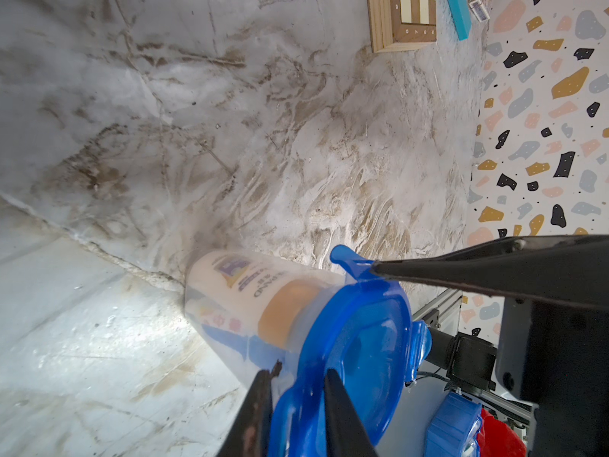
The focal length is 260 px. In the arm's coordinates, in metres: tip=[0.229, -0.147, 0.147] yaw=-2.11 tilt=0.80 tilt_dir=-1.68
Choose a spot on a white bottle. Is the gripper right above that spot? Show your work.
White bottle: pixel (240, 292)
Where the gripper would land: (301, 382)
Error right in the picture ≈ 0.011 m (measured parallel to the ground, though from here the point appears left of the landing spot)
Error up in the picture ≈ 0.013 m
Picture right, in the arm's axes = (cos(yaw), sin(yaw)) = (cos(-2.11), sin(-2.11)) = (-0.513, -0.858)
Picture up, in the arm's axes = (-sin(yaw), cos(yaw)) = (0.858, -0.513)
Move = error right · picture right + error up · picture up = 0.011 · (-0.513, -0.858) + 0.013 · (0.858, -0.513) = (0.006, -0.016) m
New position = tip + move = (0.229, -0.147) + (0.006, -0.016) = (0.235, -0.163) m
Distance to move = √(0.006² + (-0.016)²) = 0.017 m
Lined up (within 0.02 m)? 0.017 < 0.02, so yes
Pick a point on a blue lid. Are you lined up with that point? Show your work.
Blue lid: pixel (367, 344)
Where the gripper would land: (301, 382)
Error right in the picture ≈ 0.040 m
Error up in the picture ≈ -0.001 m
Picture right, in the arm's axes = (cos(yaw), sin(yaw)) = (cos(-2.11), sin(-2.11)) = (-0.513, -0.858)
Picture up, in the arm's axes = (-sin(yaw), cos(yaw)) = (0.858, -0.513)
Move = error right · picture right + error up · picture up = 0.040 · (-0.513, -0.858) + (-0.001) · (0.858, -0.513) = (-0.021, -0.034) m
New position = tip + move = (0.229, -0.147) + (-0.021, -0.034) = (0.208, -0.181) m
Distance to move = √((-0.021)² + (-0.034)²) = 0.040 m
Lined up (within 0.02 m)? 0.040 ≥ 0.02, so no
